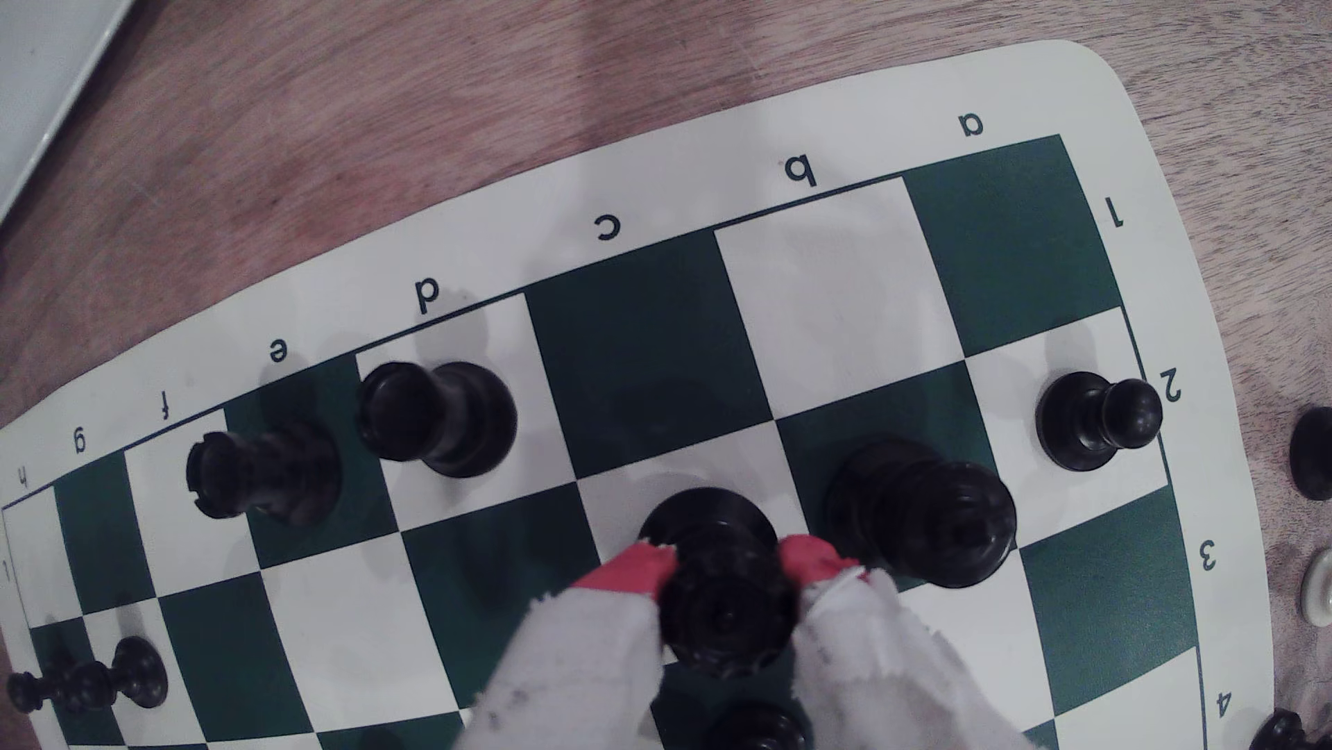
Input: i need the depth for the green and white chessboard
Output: 0.153 meters, roughly.
